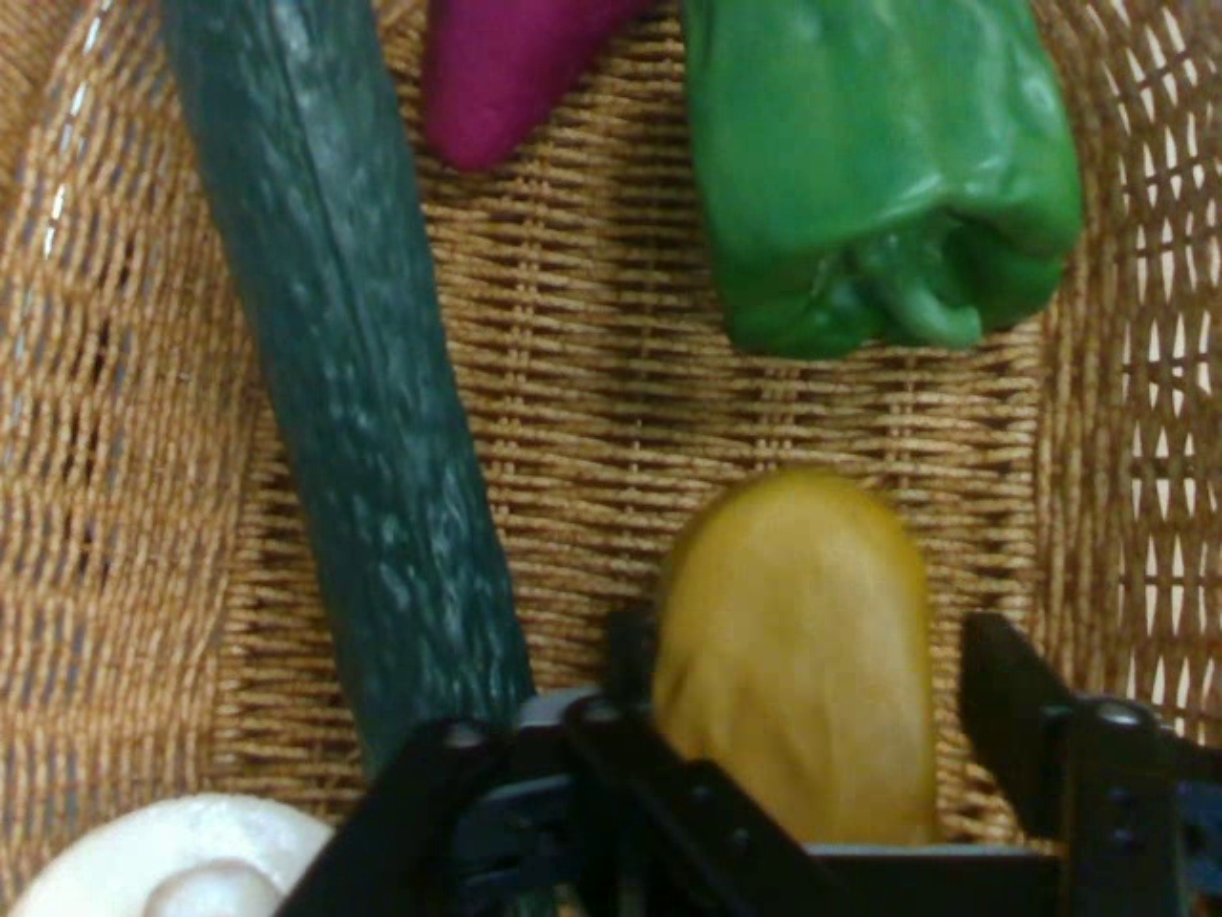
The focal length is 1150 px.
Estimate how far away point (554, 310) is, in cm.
26.6
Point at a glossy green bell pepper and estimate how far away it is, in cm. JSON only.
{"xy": [869, 172], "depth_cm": 18.6}
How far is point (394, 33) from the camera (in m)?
0.274
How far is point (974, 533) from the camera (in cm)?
24.9
